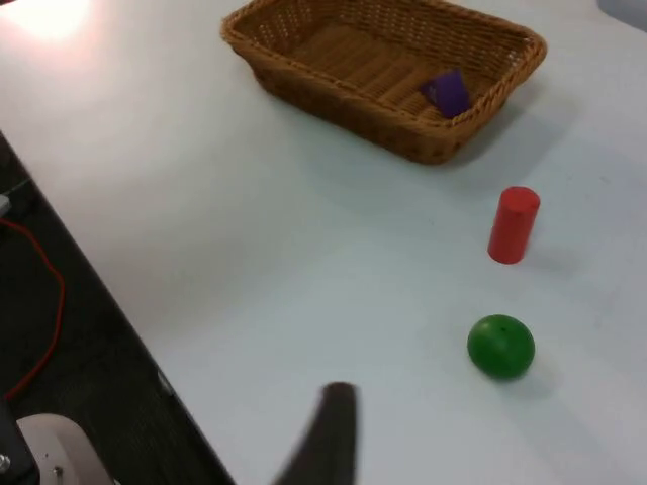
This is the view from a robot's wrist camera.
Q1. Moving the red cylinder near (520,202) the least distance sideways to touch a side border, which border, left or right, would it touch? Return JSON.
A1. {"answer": "right"}

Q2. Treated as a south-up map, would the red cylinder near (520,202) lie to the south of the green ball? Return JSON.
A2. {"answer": "yes"}

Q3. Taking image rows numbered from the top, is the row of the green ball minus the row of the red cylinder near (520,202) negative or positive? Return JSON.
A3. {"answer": "positive"}

